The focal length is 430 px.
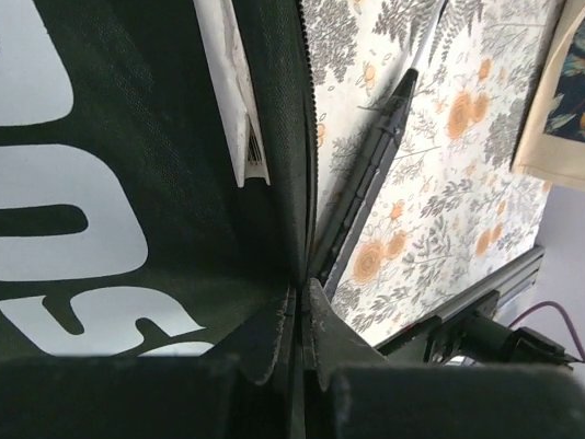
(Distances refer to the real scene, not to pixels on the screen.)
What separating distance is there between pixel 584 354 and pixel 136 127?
905 millimetres

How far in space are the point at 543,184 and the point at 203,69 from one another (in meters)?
0.666

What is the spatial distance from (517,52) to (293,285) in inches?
17.99

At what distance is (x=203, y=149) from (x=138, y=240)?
0.057 m

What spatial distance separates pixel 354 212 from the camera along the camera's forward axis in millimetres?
312

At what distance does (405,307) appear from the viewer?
468 mm

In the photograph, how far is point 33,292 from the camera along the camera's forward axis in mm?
197

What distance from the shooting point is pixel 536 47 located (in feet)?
1.604

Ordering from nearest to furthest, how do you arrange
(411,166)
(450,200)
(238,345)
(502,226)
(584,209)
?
(238,345), (411,166), (450,200), (502,226), (584,209)

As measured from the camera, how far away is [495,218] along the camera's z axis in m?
0.570

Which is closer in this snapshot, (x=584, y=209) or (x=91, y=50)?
(x=91, y=50)

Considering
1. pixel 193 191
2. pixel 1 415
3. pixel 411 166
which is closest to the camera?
pixel 1 415

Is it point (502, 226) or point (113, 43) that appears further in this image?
point (502, 226)

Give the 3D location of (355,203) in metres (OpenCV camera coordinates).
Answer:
(0.046, -0.012, 0.312)

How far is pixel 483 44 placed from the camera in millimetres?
405

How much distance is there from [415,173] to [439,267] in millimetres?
154

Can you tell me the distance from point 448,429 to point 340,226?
285 mm

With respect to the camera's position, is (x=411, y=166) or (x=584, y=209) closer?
(x=411, y=166)

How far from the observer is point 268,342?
87 millimetres

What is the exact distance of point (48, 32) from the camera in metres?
0.158

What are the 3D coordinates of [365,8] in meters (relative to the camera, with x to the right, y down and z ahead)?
(0.049, -0.141, 0.285)

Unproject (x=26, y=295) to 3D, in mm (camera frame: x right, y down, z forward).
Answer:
(-121, 35, 196)

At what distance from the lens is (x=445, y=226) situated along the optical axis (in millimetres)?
471
